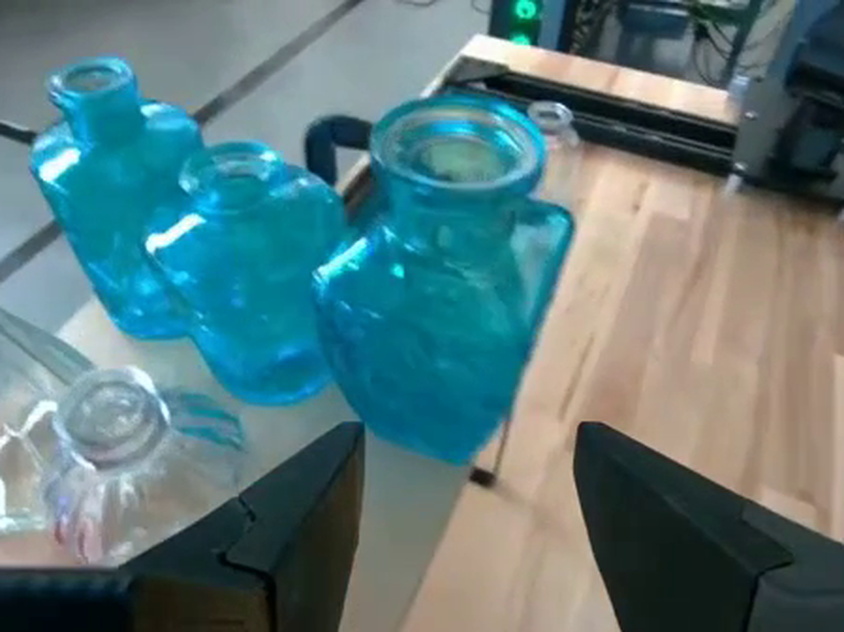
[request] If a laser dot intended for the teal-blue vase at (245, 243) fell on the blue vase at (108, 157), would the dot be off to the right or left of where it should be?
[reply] Left.
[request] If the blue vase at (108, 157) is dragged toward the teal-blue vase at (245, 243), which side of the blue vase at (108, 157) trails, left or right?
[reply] Left.
